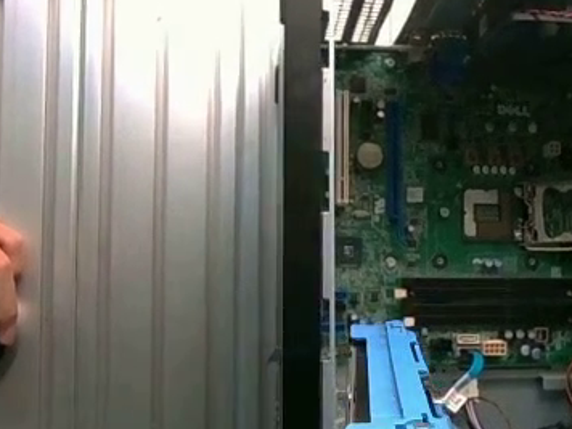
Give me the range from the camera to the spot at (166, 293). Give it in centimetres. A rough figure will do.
It's about 49 centimetres away.
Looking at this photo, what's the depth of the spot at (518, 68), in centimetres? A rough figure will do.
Looks like 47 centimetres.
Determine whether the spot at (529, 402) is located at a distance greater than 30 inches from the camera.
No.
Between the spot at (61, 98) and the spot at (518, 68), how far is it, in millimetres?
346 millimetres or so.
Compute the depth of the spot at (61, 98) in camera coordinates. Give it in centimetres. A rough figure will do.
It's 51 centimetres away.
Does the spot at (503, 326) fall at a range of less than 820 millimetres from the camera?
Yes.
